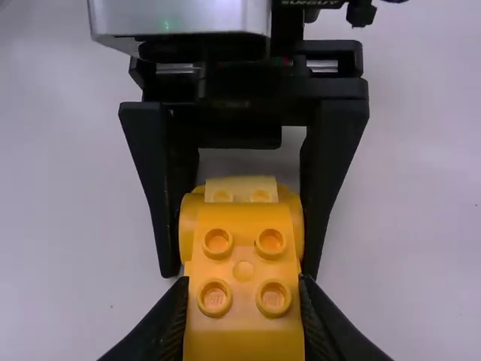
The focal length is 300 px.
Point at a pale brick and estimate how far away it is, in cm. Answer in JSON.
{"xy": [240, 187], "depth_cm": 11.7}
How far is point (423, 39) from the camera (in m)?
0.261
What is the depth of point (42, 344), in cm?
12.8
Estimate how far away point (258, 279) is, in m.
0.084
